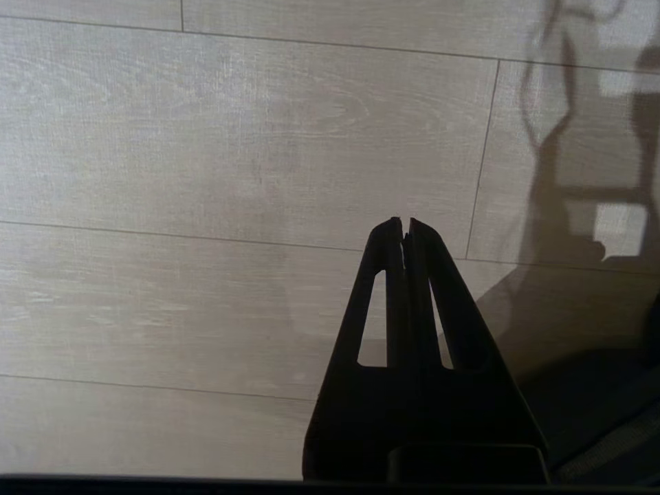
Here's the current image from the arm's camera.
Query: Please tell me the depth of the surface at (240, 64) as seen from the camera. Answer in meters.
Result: 0.421 meters
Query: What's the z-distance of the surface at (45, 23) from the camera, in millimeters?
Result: 426 millimeters
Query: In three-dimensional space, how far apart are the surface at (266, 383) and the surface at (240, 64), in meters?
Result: 0.351 meters
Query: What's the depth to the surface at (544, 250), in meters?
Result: 0.453 meters
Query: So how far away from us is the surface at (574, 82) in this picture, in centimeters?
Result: 39.5 centimeters
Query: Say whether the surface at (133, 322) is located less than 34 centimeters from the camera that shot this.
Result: no
